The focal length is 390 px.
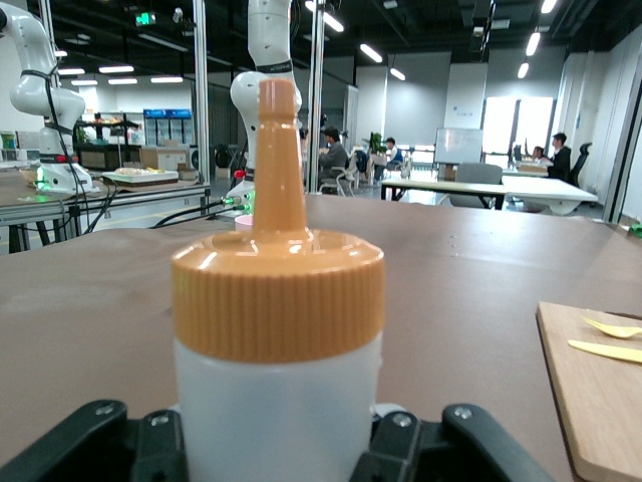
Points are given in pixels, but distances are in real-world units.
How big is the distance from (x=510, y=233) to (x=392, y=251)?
458 mm

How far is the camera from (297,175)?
95 mm

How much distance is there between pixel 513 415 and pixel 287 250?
1.130 feet

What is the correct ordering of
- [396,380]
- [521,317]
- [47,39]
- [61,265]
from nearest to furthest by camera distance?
[396,380], [521,317], [61,265], [47,39]

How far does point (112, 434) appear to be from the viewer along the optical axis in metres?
0.098

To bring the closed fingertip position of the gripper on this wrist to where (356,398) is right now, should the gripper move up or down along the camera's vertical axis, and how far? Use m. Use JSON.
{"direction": "up", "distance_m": 0.025}

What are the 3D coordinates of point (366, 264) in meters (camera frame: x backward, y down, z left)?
(-0.084, 0.005, -0.009)

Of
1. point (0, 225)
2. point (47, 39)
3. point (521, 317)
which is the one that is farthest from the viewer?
point (47, 39)

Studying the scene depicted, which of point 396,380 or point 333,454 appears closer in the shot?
point 333,454

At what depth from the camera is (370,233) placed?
1.020 m

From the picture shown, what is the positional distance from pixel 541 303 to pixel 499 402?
0.254 meters

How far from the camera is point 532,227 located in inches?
48.56

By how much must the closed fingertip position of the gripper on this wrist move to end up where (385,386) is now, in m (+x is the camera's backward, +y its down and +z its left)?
(-0.212, 0.079, -0.071)

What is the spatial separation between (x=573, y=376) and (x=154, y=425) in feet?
1.330

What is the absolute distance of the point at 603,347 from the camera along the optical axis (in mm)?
422

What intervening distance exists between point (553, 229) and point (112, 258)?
122.0cm

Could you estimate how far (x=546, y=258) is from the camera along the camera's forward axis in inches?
34.05

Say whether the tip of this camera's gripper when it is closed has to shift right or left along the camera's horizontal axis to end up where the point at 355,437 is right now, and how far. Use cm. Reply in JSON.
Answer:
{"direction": "right", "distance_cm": 1.8}

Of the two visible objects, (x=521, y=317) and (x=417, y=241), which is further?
(x=417, y=241)

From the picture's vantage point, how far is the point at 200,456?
0.288 feet

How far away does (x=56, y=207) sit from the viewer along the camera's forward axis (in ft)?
4.523

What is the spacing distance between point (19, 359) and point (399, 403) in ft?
1.245

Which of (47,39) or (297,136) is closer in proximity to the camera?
(297,136)

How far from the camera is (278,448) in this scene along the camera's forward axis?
7.9 centimetres

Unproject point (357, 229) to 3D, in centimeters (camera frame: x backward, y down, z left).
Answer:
(-106.6, -3.6, -9.3)

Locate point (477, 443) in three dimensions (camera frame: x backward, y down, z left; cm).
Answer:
(-9.0, 4.7, -3.6)

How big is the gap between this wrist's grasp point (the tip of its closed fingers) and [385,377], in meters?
0.251
